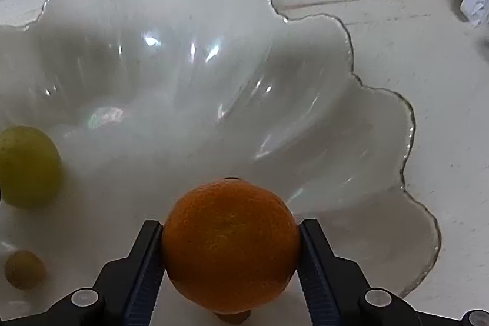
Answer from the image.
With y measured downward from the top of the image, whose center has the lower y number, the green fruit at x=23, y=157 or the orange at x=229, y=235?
the green fruit
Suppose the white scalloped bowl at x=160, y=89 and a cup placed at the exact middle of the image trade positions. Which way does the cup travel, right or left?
left
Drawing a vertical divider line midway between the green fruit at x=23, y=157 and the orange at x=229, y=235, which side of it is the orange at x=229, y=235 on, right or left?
right
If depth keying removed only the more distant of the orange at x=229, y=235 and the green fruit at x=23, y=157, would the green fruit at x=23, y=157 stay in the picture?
no
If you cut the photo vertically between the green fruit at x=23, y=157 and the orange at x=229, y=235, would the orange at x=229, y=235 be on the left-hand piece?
no
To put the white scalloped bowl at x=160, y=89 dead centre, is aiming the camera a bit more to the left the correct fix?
yes
